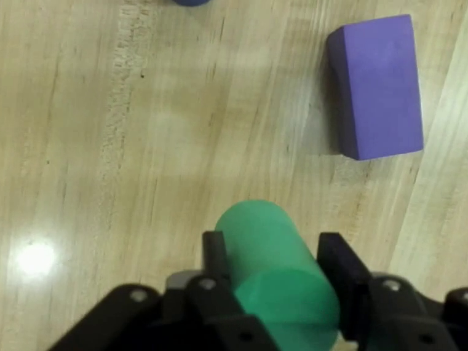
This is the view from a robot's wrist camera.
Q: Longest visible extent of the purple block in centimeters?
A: I make the purple block about 7.5cm.
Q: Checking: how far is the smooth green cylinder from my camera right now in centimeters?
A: It's 13.8cm away.
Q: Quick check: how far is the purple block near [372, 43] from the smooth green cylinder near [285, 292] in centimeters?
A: ~17.8cm
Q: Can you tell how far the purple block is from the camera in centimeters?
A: 25.1cm from the camera.
